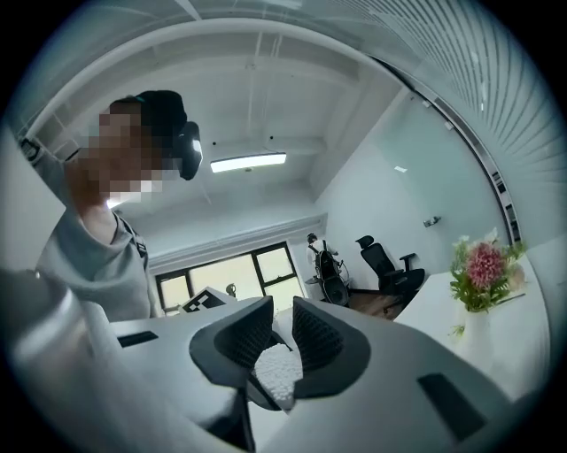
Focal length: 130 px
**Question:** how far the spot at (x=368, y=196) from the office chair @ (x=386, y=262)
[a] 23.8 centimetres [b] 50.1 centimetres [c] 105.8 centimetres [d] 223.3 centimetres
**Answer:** [c] 105.8 centimetres

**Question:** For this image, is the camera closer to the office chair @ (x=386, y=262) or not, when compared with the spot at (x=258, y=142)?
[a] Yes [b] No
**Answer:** [a] Yes

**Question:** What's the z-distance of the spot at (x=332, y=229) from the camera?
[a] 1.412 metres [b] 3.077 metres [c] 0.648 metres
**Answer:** [b] 3.077 metres

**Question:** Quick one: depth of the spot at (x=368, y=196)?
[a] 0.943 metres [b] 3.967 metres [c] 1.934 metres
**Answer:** [c] 1.934 metres

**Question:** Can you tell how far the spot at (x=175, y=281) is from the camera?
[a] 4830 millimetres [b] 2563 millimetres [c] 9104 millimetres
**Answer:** [b] 2563 millimetres

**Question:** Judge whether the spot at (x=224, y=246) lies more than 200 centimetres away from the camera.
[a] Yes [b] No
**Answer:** [a] Yes

